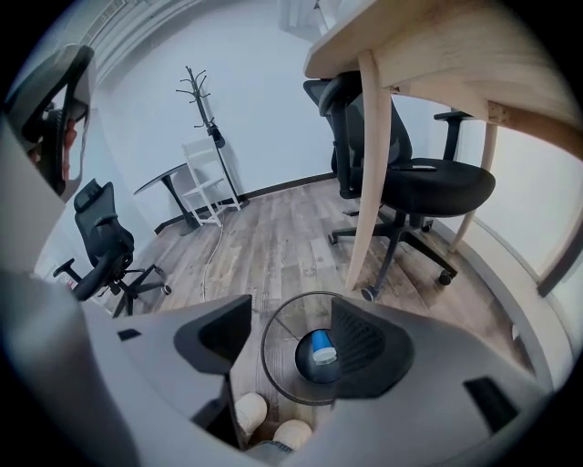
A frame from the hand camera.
depth of the spot at pixel (393, 228)	21.0 inches
estimated depth of the table leg at (373, 164)	8.7 inches
